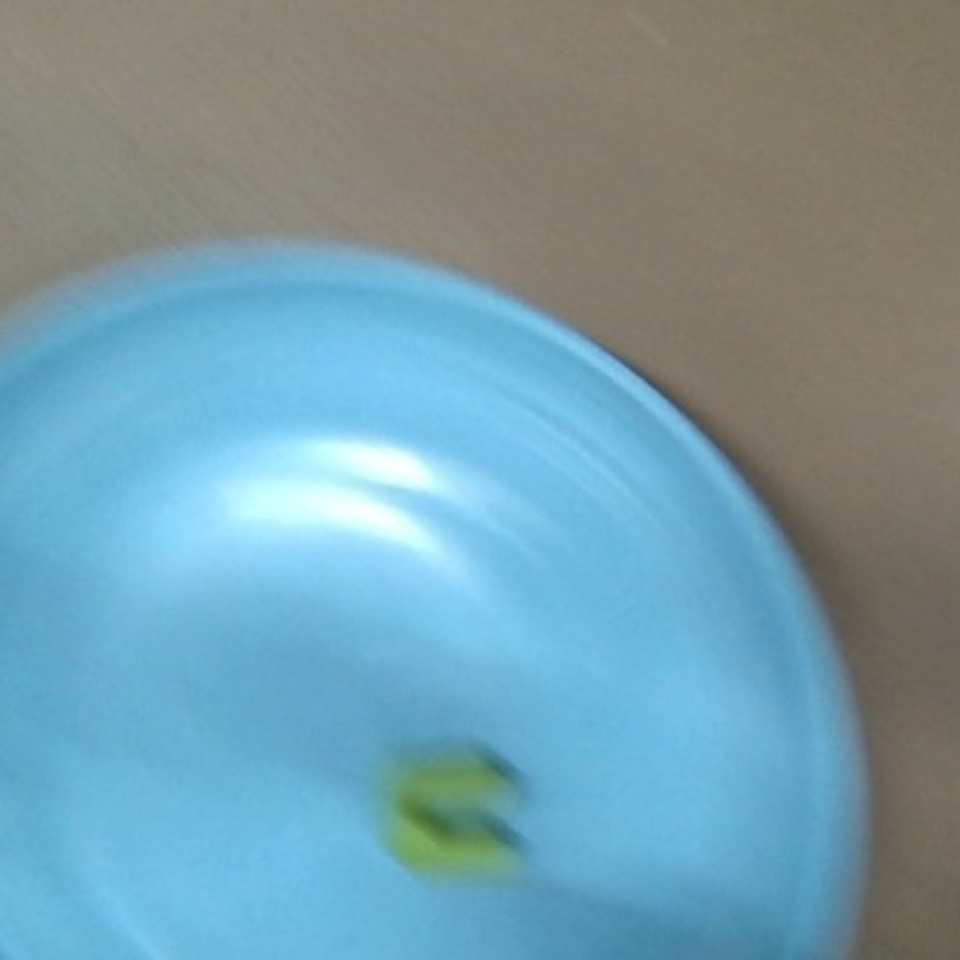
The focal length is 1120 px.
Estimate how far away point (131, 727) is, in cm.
22.5
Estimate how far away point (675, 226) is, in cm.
20.6
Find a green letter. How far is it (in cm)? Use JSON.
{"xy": [449, 813], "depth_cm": 22.1}
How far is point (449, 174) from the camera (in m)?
0.207
